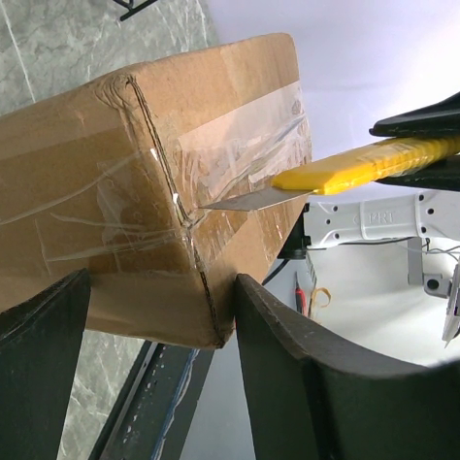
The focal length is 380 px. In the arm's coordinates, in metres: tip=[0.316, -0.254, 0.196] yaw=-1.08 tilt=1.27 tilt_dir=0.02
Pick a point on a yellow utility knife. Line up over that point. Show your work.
Yellow utility knife: pixel (337, 174)
Going straight down, the gripper lands at: (158, 280)
Error right in the picture ~ 0.008 m
Error up in the picture ~ 0.034 m
Picture right, in the arm's axes = (cos(yaw), sin(yaw)) = (cos(-1.08), sin(-1.08)) = (0.471, -0.882)
Picture up, in the arm's axes = (-sin(yaw), cos(yaw)) = (0.882, 0.471)
Move = error right * picture right + error up * picture up = 0.008 * (0.471, -0.882) + 0.034 * (0.882, 0.471) = (0.034, 0.009) m
New position = tip + move = (0.316, -0.254) + (0.034, 0.009) = (0.350, -0.245) m
Distance to move = sqrt(0.034**2 + 0.009**2) = 0.035 m
Lined up before the move (within 0.02 m)? 0.035 >= 0.02, so no
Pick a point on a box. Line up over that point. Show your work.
Box: pixel (93, 179)
Going straight down, the gripper lands at: (158, 280)
Error right in the picture ~ -0.037 m
Error up in the picture ~ 0.032 m
Picture right, in the arm's axes = (cos(yaw), sin(yaw)) = (cos(-1.08), sin(-1.08)) = (0.471, -0.882)
Picture up, in the arm's axes = (-sin(yaw), cos(yaw)) = (0.882, 0.471)
Move = error right * picture right + error up * picture up = -0.037 * (0.471, -0.882) + 0.032 * (0.882, 0.471) = (0.011, 0.048) m
New position = tip + move = (0.316, -0.254) + (0.011, 0.048) = (0.327, -0.206) m
Distance to move = sqrt(0.011**2 + 0.048**2) = 0.049 m
Lined up before the move (within 0.02 m)? 0.049 >= 0.02, so no
